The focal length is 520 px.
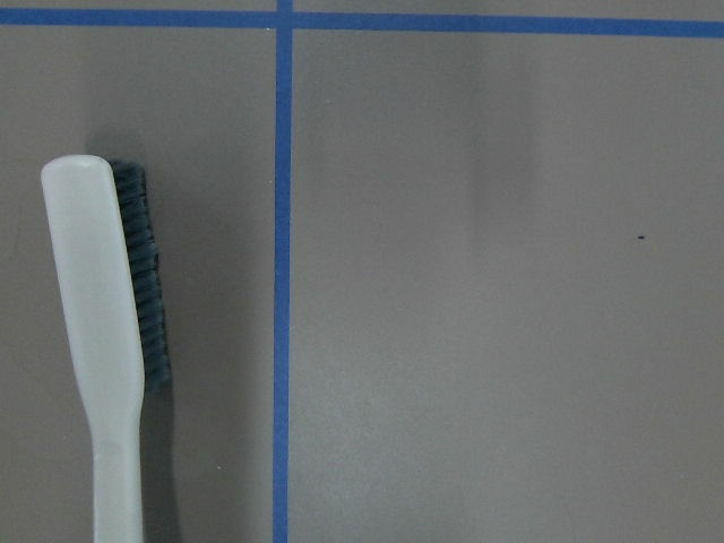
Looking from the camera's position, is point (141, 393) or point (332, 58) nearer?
point (141, 393)

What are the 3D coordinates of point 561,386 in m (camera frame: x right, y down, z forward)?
(0.130, 0.076, 0.343)

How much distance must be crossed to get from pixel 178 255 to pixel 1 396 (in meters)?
0.152

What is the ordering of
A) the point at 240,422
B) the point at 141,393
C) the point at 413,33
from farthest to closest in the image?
the point at 240,422
the point at 413,33
the point at 141,393

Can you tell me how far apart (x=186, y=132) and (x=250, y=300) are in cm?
11.3

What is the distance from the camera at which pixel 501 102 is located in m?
0.327

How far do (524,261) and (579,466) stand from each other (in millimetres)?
143

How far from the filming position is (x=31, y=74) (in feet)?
1.067

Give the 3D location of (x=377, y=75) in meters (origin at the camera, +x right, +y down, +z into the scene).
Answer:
(0.009, -0.121, 0.326)

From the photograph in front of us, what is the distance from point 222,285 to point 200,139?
93 mm

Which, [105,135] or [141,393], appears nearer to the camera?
[141,393]

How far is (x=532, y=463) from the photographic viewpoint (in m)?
0.347

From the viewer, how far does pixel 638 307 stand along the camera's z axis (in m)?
0.339

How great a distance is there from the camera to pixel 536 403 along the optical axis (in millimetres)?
344

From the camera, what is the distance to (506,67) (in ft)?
1.068

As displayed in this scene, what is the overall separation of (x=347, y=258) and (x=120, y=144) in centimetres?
16.0

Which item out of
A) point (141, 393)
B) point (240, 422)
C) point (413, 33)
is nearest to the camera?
point (141, 393)

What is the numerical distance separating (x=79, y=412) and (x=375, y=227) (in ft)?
0.754

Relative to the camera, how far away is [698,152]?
33.0 centimetres

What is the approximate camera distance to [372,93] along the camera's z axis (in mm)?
327

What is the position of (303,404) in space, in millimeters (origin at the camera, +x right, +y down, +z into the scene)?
(-39, 89, 344)

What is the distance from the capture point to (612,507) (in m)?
0.350
